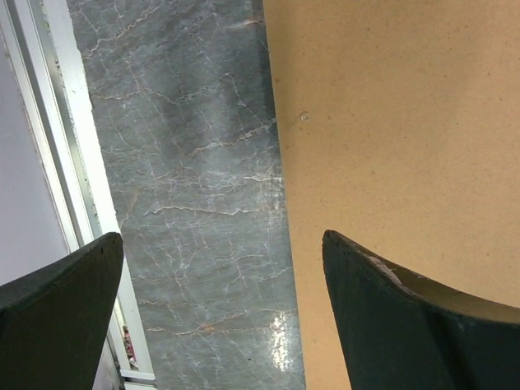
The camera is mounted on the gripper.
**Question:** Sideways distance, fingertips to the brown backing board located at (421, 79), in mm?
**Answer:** Right 92 mm.

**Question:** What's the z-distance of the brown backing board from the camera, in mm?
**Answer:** Roughly 161 mm.

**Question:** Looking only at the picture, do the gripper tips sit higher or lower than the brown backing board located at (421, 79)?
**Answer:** Lower.

